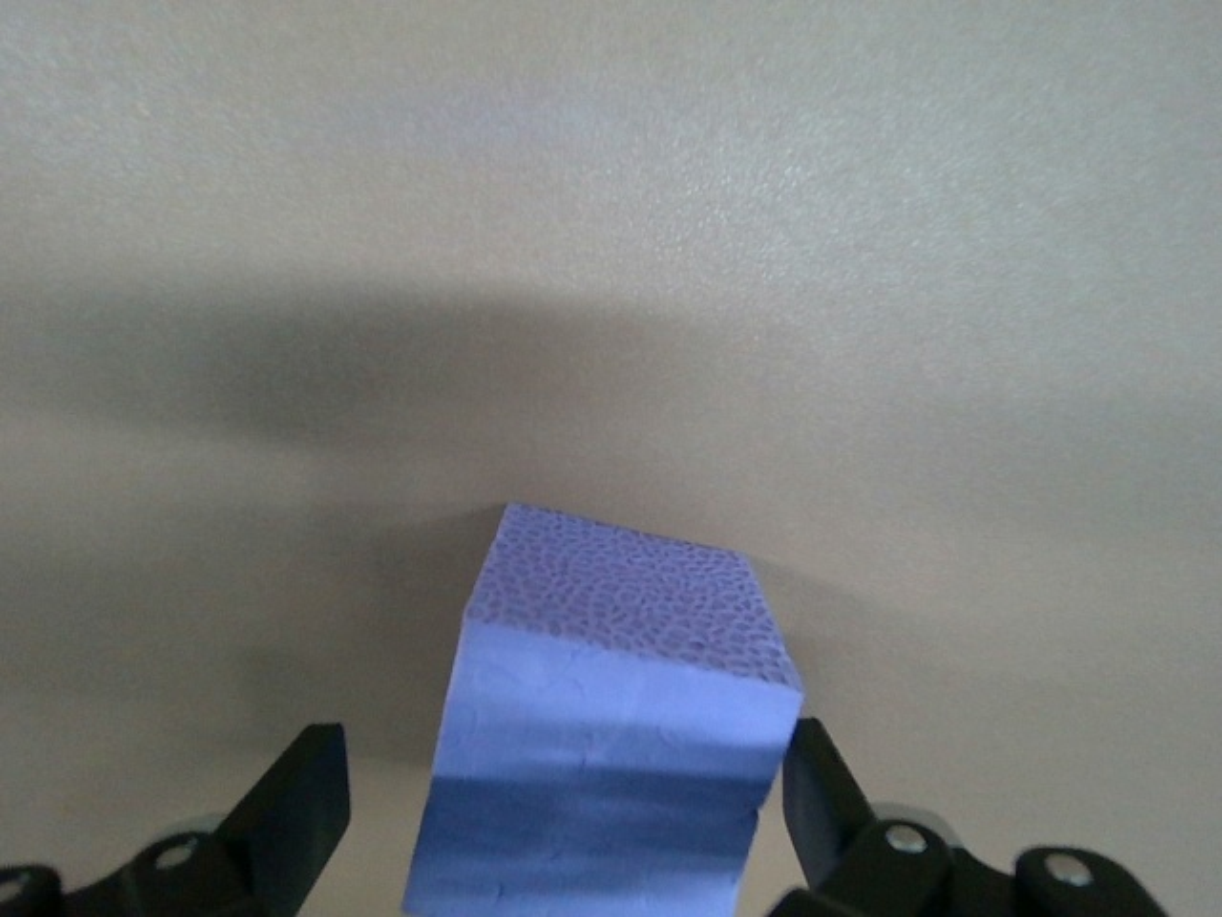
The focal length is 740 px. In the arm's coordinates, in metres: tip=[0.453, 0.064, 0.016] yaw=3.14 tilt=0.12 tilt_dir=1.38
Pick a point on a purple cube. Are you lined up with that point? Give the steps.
Purple cube: at (611, 746)
Going straight down, the gripper lands at: (567, 730)
Gap right in the picture ≈ 0.011 m
Gap up in the picture ≈ 0.022 m, after correcting for the viewing angle (in raw pixels, the point is below the landing spot)
Picture right, in the arm's axes = (cos(yaw), sin(yaw)) = (cos(3.14), sin(3.14)) = (-1.000, 0.002)
Picture up, in the arm's axes = (-sin(yaw), cos(yaw)) = (-0.002, -1.000)
Move = gap right × picture right + gap up × picture up = 0.011 × (-1.000, 0.002) + 0.022 × (-0.002, -1.000) = (-0.011, -0.022) m
Target = tip + move = (0.453, 0.064) + (-0.011, -0.022) = (0.442, 0.042) m
Length of the move = √((-0.011)² + (-0.022)²) = 0.025 m
Lined up (within 0.02 m)? 0.025 ≥ 0.02, so no
